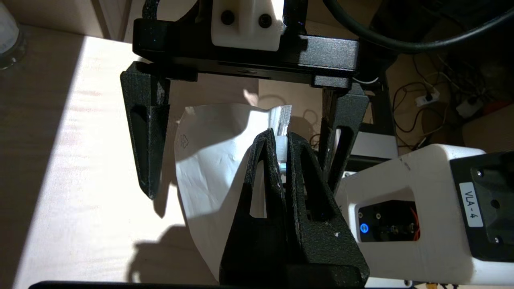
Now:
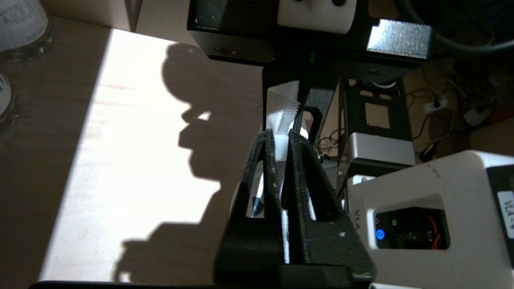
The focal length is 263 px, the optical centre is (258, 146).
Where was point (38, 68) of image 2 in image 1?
[11, 77]
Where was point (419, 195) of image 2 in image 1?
[393, 189]
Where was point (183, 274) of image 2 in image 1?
[157, 271]
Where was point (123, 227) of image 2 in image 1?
[98, 229]
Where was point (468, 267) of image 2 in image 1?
[435, 256]
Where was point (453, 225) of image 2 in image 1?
[423, 217]
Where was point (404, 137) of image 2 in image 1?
[387, 132]
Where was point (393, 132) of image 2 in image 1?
[376, 127]
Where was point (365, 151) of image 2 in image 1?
hidden
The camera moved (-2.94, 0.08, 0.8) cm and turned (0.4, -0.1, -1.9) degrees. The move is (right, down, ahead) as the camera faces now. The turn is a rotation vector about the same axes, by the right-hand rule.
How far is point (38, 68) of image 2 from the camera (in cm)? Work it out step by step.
Same point in image 1: (11, 77)
Lens distortion: small
Corrected for the turn = (11, 77) rotated by (-0.4, 0.1, 1.9) degrees = (15, 71)
Disparity in x = 15 - 38 = -23 px
Pixels from centre = 15 - 258 = -243 px
Depth = (focal length * move right - pixels from centre * move ahead) / disparity = (263 * (-2.94) - (-243) * 0.8) / (-23) = (-773.22 - (-194.4)) / (-23) = -578.82 / (-23) = 25.2 cm
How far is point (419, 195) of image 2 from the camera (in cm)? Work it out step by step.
Same point in image 1: (393, 189)
Lens distortion: small
Corrected for the turn = (393, 189) rotated by (-0.4, 0.1, 1.9) degrees = (392, 195)
Disparity in x = 392 - 419 = -27 px
Pixels from centre = 392 - 258 = 134 px
Depth = (focal length * move right - pixels from centre * move ahead) / disparity = (263 * (-2.94) - 134 * 0.8) / (-27) = (-773.22 - 107.2) / (-27) = -880.42 / (-27) = 32.6 cm
